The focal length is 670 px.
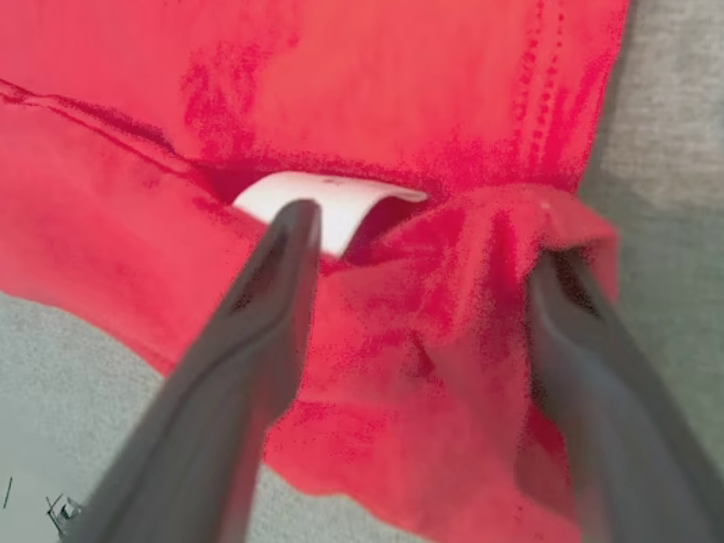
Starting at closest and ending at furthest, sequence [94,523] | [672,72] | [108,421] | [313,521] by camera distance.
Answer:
[94,523]
[672,72]
[313,521]
[108,421]

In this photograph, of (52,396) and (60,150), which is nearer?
(60,150)

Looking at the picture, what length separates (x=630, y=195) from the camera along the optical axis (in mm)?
114

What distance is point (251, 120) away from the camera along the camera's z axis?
0.526 ft

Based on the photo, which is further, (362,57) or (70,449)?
(70,449)

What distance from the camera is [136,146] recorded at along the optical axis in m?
0.183

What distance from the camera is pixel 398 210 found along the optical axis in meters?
0.140

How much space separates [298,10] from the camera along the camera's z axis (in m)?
0.146

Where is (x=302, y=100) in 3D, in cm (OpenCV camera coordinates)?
(-1.4, -3.9, 15.1)

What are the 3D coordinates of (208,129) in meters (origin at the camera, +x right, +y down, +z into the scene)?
(-0.038, -0.035, 0.168)

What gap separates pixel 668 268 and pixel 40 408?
0.804 ft

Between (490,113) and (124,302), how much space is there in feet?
0.394

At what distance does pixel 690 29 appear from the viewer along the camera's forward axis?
102 mm

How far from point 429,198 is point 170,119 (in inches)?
3.03

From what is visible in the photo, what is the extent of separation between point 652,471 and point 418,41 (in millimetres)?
93

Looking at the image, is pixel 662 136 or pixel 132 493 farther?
pixel 662 136

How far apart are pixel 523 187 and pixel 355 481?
0.083 meters

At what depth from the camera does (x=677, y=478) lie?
0.223ft

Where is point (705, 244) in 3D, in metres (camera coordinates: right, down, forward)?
(0.059, -0.004, 0.110)

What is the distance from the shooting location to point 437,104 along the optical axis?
132 mm

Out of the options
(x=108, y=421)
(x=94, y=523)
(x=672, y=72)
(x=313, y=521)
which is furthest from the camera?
(x=108, y=421)

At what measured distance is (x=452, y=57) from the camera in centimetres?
12.8

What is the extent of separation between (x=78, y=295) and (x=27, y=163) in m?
0.042
